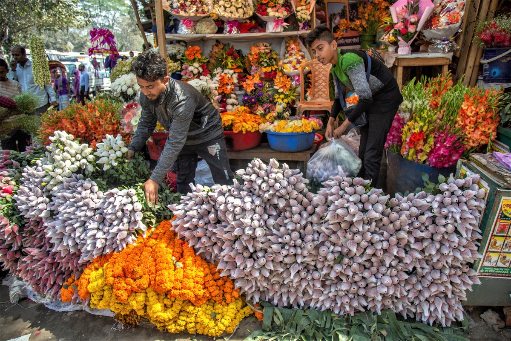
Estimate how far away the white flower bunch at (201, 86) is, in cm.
359.6
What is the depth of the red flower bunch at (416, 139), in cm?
240.0
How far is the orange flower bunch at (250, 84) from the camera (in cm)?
419.1
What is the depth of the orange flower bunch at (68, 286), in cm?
215.8
